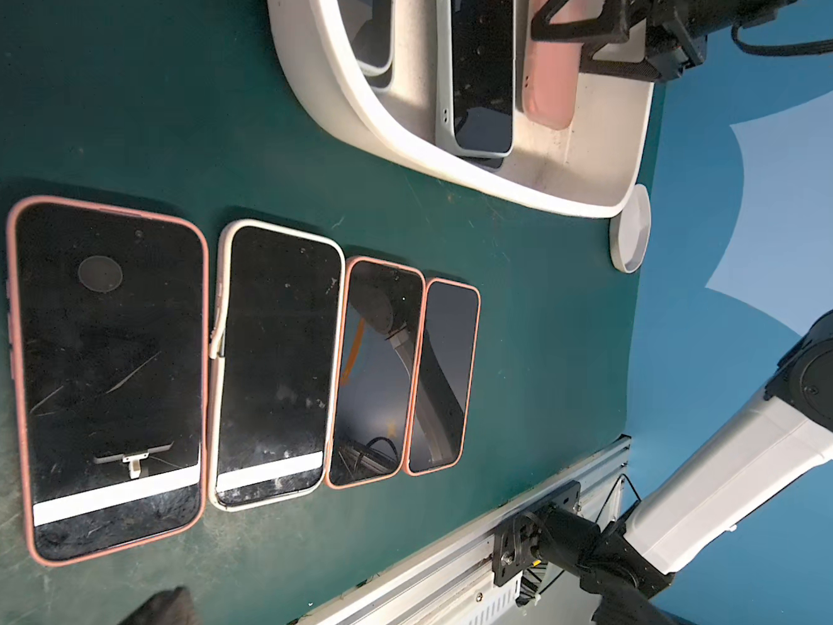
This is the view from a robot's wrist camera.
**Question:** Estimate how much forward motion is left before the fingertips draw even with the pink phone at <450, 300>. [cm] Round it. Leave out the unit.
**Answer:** 26

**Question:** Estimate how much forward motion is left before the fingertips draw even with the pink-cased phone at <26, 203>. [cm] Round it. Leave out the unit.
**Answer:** 11

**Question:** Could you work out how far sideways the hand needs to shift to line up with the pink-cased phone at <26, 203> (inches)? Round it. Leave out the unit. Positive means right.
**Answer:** -6

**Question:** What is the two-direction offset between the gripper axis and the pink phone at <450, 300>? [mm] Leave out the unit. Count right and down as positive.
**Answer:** [+42, +37]

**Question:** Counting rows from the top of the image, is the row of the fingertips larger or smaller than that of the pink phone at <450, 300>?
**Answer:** larger

